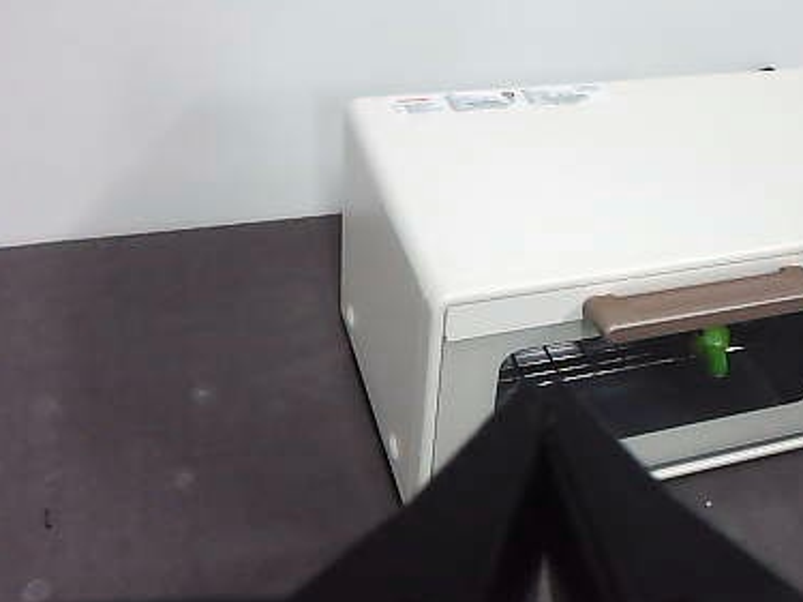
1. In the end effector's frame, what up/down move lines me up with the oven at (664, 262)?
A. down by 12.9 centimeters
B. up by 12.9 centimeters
A. down by 12.9 centimeters
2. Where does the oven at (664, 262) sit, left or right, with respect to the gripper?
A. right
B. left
A. right
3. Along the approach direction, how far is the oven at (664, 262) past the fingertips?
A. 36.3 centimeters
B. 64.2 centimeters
A. 36.3 centimeters
